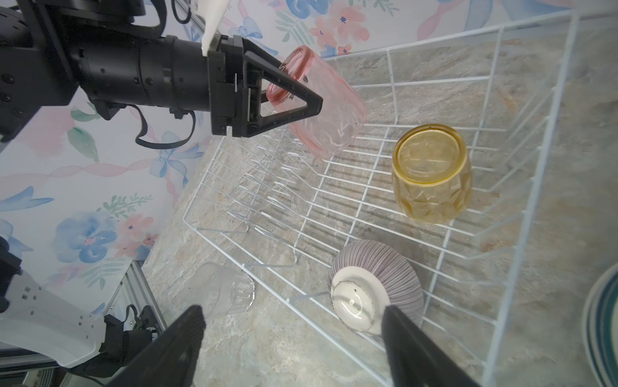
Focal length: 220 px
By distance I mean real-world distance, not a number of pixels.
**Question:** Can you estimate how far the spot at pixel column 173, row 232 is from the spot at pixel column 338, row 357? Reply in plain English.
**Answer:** The actual distance between the spot at pixel column 338, row 357 and the spot at pixel column 173, row 232 is close to 21.7 inches.

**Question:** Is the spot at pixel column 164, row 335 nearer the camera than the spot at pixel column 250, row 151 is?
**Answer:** Yes.

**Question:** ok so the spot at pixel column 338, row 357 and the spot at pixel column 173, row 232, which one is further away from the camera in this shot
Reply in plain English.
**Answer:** Depth comparison of the spot at pixel column 338, row 357 and the spot at pixel column 173, row 232: the farther is the spot at pixel column 173, row 232.

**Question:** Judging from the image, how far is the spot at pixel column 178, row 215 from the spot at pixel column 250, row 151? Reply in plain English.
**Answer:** The distance separating the spot at pixel column 178, row 215 and the spot at pixel column 250, row 151 is roughly 11.9 inches.

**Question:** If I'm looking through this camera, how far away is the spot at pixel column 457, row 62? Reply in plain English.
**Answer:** From the lens, the spot at pixel column 457, row 62 is about 13.6 inches away.

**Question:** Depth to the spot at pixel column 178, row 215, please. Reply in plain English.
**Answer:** The distance from the camera to the spot at pixel column 178, row 215 is 26.0 inches.

